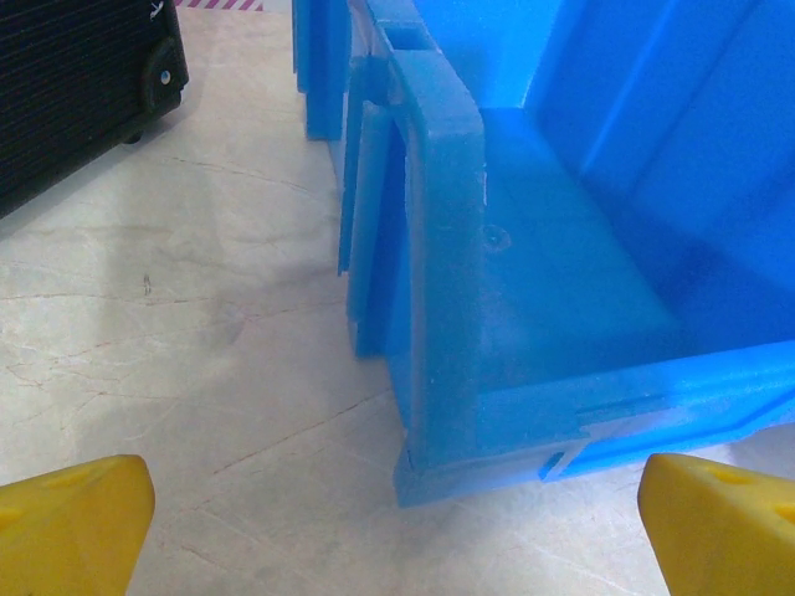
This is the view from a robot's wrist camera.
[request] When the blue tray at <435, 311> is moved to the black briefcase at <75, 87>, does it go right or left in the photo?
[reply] left
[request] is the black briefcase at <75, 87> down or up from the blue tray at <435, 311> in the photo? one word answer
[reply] up
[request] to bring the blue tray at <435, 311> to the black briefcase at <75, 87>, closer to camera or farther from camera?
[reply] farther
